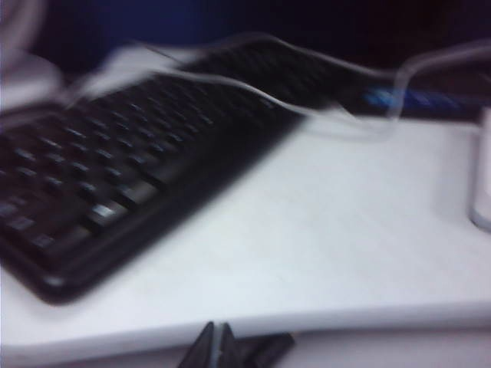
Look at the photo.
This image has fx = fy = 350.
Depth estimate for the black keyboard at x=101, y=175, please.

Approximately 0.21 m.

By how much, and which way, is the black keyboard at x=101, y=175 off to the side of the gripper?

Left: 0.08 m.

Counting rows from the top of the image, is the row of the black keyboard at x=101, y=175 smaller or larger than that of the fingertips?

Smaller.

